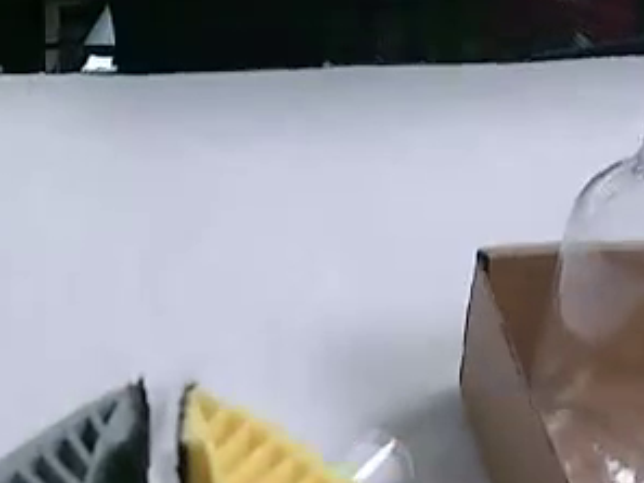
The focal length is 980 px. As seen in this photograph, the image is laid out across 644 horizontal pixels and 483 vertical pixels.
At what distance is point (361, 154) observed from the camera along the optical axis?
1.517 feet

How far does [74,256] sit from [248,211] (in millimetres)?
78

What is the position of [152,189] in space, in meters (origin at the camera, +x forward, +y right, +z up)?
(0.440, -0.077, 0.024)

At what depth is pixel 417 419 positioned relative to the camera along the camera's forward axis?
33.3 centimetres

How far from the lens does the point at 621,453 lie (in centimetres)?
29.4

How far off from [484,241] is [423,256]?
27 millimetres

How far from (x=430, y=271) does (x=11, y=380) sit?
16.5cm

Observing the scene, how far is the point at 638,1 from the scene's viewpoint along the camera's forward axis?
2.549 feet

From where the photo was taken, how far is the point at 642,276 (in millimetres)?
269

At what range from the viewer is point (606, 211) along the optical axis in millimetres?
269

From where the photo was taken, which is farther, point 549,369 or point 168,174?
point 168,174

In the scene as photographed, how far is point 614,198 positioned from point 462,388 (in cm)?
9.9

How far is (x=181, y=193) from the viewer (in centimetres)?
43.7

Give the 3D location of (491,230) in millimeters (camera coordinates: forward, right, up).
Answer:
(413, 69, 5)

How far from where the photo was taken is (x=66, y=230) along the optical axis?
0.414 metres

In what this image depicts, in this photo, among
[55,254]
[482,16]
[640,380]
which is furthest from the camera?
[482,16]

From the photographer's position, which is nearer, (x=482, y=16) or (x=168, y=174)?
(x=168, y=174)

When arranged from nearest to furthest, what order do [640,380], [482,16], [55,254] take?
[640,380], [55,254], [482,16]

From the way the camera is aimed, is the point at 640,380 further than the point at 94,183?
No

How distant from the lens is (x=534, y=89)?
50.7cm

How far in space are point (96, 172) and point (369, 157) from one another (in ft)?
0.422

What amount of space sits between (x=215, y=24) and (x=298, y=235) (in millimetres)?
387

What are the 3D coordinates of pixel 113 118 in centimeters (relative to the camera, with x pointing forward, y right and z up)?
(49.5, -10.7, 6.4)
